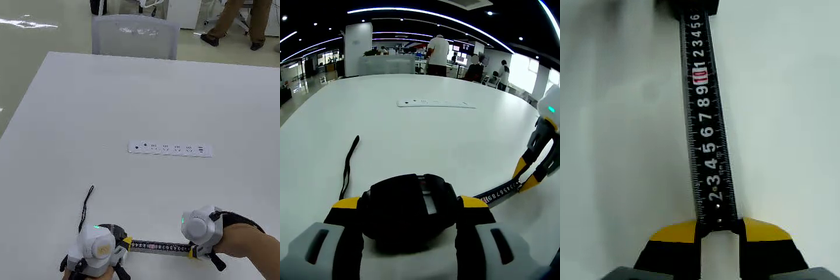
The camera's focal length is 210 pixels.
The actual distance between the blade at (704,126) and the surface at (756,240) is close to 7.1 cm.
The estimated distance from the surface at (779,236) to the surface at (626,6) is 24.0 cm.
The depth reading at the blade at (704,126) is 12.4 cm.
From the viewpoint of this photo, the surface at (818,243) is 11.3 cm away.
